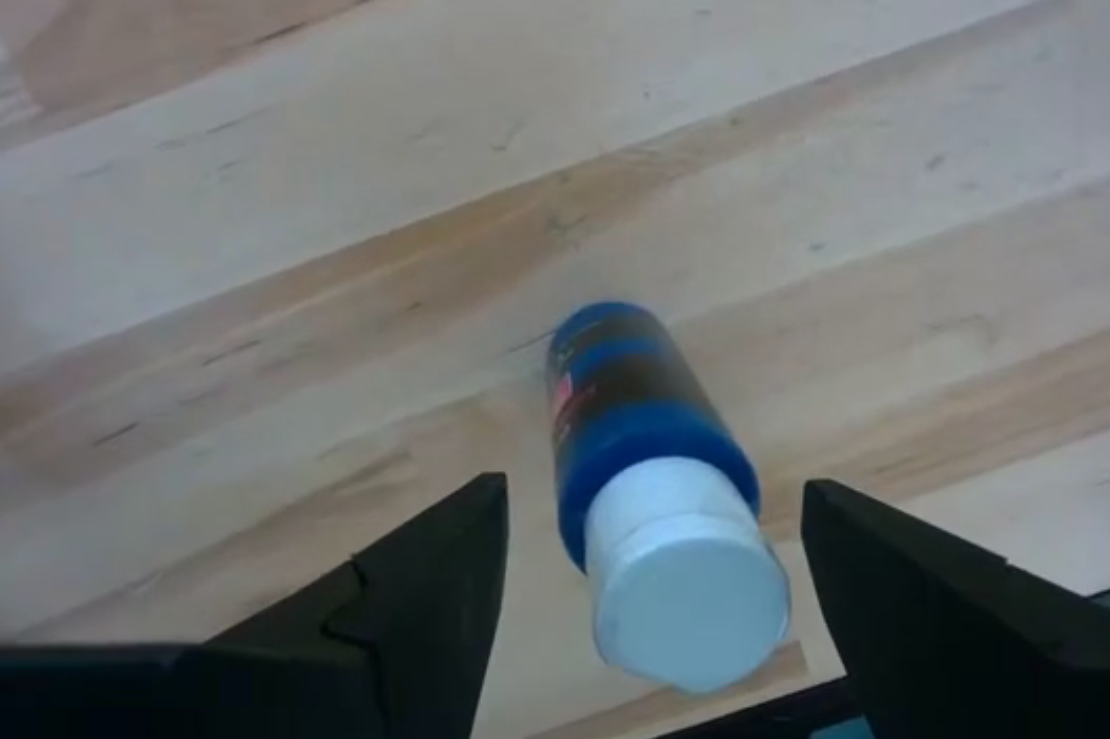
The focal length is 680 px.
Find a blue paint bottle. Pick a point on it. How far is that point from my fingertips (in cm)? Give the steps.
Where the fingertips would meet: pixel (659, 503), depth ~ 11.0 cm
Blue paint bottle: pixel (658, 483), depth ~ 9.9 cm
Ahead = object depth - fingertip depth = 9.9 - 11.0 = -1.1 cm
Right of the fingertips ~ -0.1 cm
Down from the fingertips ~ -0.5 cm
Total distance = sqrt(ahead**2 + right**2 + down**2) = sqrt((-1.1)**2 + (-0.1)**2 + (-0.5)**2) = 1.2 cm
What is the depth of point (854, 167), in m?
0.167
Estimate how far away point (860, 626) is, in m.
0.088
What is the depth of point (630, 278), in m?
0.173
